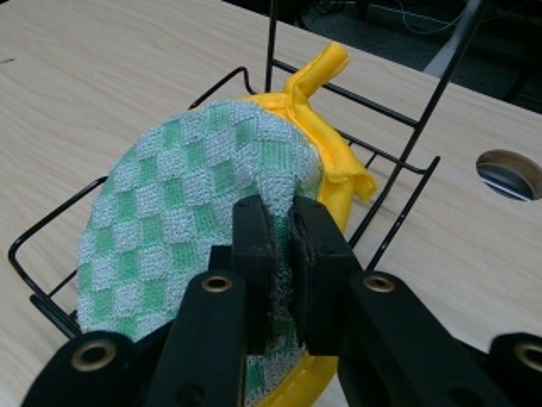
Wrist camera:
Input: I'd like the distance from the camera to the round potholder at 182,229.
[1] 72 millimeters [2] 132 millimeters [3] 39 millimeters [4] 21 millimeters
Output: 2
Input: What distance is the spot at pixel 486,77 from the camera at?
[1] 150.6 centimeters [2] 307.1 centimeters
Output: 1
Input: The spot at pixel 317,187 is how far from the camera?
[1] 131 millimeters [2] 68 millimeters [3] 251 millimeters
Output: 1
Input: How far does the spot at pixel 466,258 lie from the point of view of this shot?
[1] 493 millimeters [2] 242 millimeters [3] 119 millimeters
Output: 2
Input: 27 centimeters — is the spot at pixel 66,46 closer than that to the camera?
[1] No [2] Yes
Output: 1
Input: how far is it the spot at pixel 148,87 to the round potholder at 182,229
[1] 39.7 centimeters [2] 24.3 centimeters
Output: 2
